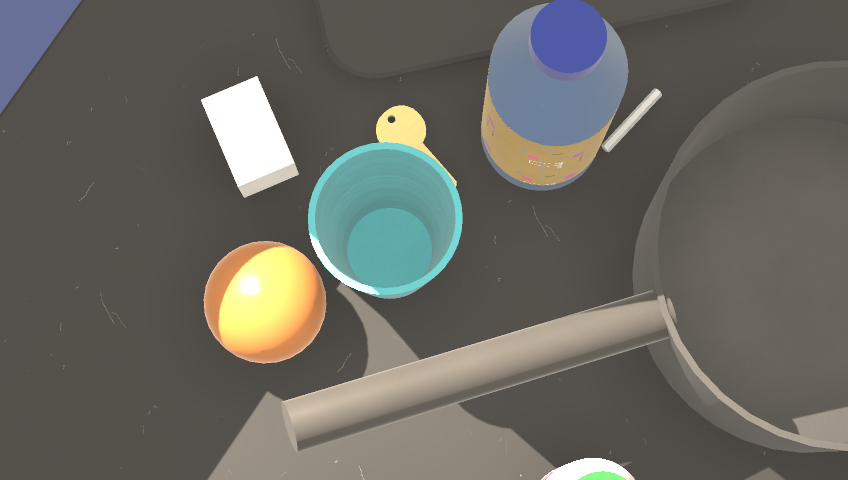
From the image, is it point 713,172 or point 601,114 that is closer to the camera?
point 601,114

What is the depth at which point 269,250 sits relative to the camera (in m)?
0.843

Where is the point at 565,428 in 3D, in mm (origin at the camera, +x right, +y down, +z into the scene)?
(67, 90, 877)

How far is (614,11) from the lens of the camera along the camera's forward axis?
897 millimetres

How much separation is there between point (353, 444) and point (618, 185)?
0.179 meters

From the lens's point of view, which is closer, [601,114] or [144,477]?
[601,114]

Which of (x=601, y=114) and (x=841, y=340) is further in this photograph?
(x=841, y=340)

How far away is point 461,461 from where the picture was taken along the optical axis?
0.874 meters

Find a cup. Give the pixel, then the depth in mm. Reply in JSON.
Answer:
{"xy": [385, 219], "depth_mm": 888}

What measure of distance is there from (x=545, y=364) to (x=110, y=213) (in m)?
0.242

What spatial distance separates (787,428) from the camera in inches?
34.34

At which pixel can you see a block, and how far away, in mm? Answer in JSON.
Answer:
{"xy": [250, 137], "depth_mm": 866}

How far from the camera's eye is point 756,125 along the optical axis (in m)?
0.894

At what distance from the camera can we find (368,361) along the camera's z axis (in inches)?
34.71

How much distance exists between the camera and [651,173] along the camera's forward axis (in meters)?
0.895

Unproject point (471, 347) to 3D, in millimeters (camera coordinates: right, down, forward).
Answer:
(20, 45, 777)

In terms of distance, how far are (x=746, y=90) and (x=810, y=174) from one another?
0.341 ft

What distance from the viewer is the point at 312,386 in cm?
88.0

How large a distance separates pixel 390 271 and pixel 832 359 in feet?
0.705
